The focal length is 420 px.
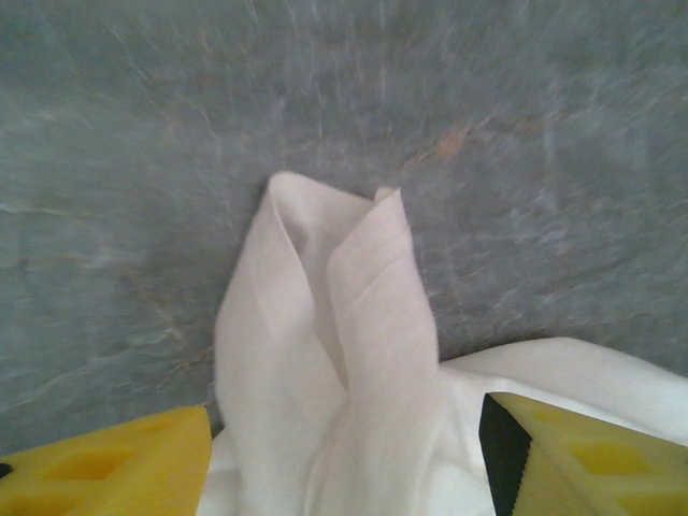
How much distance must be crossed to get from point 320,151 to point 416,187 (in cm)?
4.8

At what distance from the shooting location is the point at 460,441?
0.171 meters

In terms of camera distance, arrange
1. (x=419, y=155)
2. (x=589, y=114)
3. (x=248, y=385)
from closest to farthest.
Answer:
(x=248, y=385) → (x=419, y=155) → (x=589, y=114)

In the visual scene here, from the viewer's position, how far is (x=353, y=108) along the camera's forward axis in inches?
7.19

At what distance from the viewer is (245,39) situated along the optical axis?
16.5cm

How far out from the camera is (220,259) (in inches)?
6.66

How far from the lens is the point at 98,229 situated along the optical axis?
0.504 feet

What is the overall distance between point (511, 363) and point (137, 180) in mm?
178

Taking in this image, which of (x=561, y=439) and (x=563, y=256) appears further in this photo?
(x=563, y=256)

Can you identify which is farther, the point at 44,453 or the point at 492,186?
the point at 492,186

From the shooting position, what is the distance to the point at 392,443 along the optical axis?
0.138 meters

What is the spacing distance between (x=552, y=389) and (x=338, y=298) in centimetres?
10.9

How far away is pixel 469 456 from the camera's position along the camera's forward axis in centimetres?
16.9

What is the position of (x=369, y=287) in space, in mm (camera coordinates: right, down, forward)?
(11, 10, 154)

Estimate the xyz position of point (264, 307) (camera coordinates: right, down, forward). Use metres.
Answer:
(-0.027, 0.018, 0.152)

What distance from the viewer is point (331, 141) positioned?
18.1 cm

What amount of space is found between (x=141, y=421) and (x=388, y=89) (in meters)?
0.162

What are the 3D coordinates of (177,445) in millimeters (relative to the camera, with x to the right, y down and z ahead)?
(-29, 34, 76)

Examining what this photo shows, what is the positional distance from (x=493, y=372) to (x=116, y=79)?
192mm

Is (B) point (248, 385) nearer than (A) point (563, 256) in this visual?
Yes

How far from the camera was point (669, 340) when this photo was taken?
26.6cm

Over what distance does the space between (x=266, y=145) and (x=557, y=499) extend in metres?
0.150

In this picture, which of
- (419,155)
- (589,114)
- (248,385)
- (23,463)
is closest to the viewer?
(23,463)
